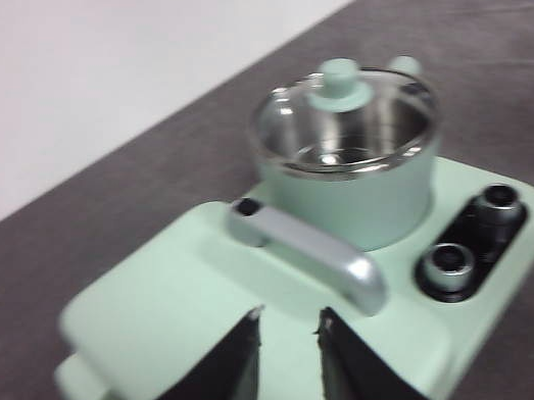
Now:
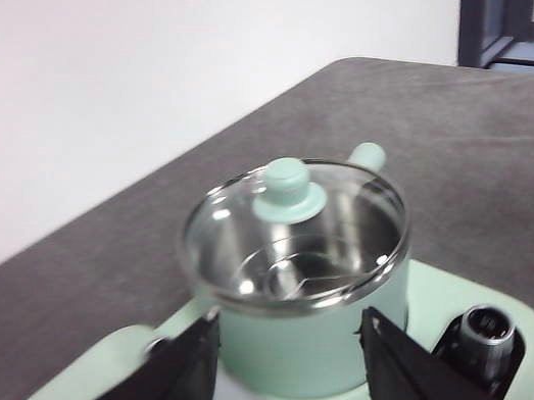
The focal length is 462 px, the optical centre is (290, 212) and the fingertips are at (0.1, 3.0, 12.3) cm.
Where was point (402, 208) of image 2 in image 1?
[434, 106]
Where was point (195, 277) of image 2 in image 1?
[265, 152]
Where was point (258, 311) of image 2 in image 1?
[316, 175]
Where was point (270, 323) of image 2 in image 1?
[325, 185]
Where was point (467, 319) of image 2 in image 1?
[482, 194]
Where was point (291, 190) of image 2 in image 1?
[344, 84]
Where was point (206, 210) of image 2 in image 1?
[270, 107]
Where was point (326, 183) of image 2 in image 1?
[371, 83]
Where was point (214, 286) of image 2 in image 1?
[282, 157]
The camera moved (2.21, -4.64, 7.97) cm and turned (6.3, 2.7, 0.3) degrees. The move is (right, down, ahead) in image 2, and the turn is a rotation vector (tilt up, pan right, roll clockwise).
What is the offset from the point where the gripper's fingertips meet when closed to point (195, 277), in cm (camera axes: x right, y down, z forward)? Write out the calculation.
In image 1: (265, 152)
Lens distortion: small
Corrected for the turn = (265, 152) rotated by (-6.3, -2.7, -0.3) degrees = (243, 203)
Parallax in y = 203 - 277 = -74 px
Pixels from centre = 203 - 212 = -9 px
Depth = (focal length * move down - pixels from centre * move ahead) / parallax = (462 * (-4.64) - (-9) * 7.97) / (-74) = (-2143.68 - (-71.73)) / (-74) = -2071.95 / (-74) = 28.0 cm
Right of the camera = (x - centre x) * depth / focal length = (195 - 290) * 28.0 / 462 = -5.8 cm
Down from the camera = (y - centre y) * depth / focal length = (277 - 212) * 28.0 / 462 = 3.9 cm
From the fingertips = (right, down, depth) - fingertips = (-5.8, 3.9, 28.0) - (0.1, 3.0, 12.3) = (-5.9, 0.9, 15.7) cm
Between the fingers? no
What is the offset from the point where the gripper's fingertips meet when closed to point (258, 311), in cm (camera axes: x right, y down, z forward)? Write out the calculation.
In image 1: (316, 175)
Lens distortion: small
Corrected for the turn = (316, 175) rotated by (-6.3, -2.7, -0.3) degrees = (294, 226)
Parallax in y = 226 - 311 = -85 px
Pixels from centre = 226 - 212 = 14 px
Depth = (focal length * move down - pixels from centre * move ahead) / parallax = (462 * (-4.64) - 14 * 7.97) / (-85) = (-2143.68 - 111.58) / (-85) = -2255.26 / (-85) = 26.5 cm
Right of the camera = (x - centre x) * depth / focal length = (258 - 290) * 26.5 / 462 = -1.8 cm
Down from the camera = (y - centre y) * depth / focal length = (311 - 212) * 26.5 / 462 = 5.7 cm
From the fingertips = (right, down, depth) - fingertips = (-1.8, 5.7, 26.5) - (0.1, 3.0, 12.3) = (-1.9, 2.7, 14.2) cm
Between the fingers? no
